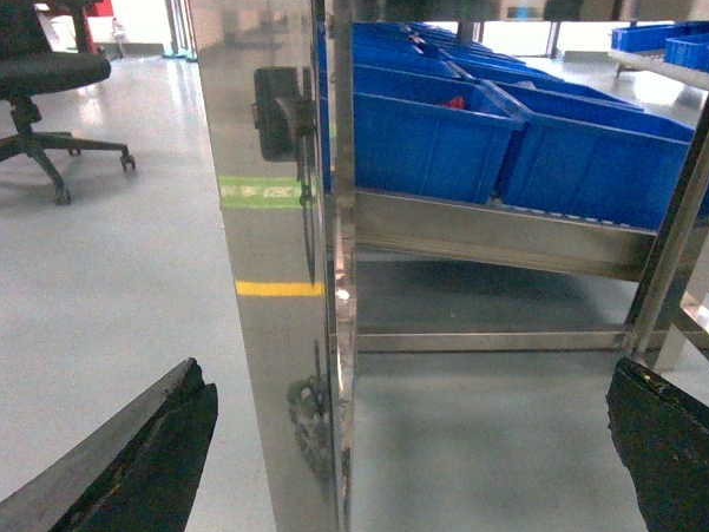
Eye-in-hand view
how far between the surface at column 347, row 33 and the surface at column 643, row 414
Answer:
62.1 cm
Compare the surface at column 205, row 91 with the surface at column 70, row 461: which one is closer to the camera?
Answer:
the surface at column 70, row 461
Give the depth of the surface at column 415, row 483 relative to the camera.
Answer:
69.9 cm
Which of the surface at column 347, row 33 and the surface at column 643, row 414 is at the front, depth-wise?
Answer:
the surface at column 643, row 414
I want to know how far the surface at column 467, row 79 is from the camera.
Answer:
115.6 cm
